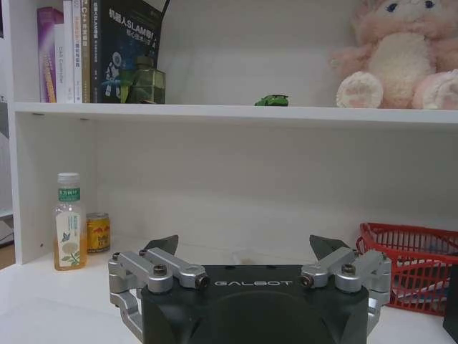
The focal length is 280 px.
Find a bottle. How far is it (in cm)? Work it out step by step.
Pixel: (69, 231)
Endpoints: (71, 173), (71, 269)
Size in the image = 269 - 173 = 96 px
True size ~ 20.5 cm
Distance from the camera = focal length * true size / size in the image = 280 * 20.5 / 96 = 59.8 cm
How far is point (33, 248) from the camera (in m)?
0.633
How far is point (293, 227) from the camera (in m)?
0.699
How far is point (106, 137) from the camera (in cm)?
79.7
